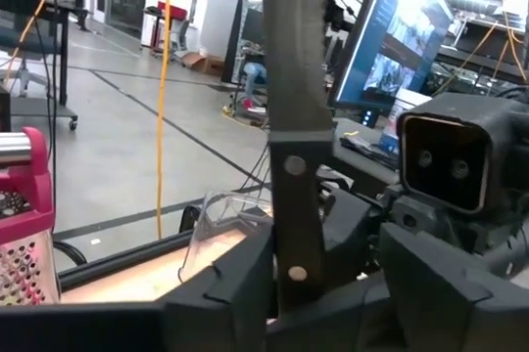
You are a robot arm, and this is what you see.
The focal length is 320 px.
whats the distance to the black-handled knife at (x=299, y=197) from the gripper fingers
[centimeters] 2.2 cm
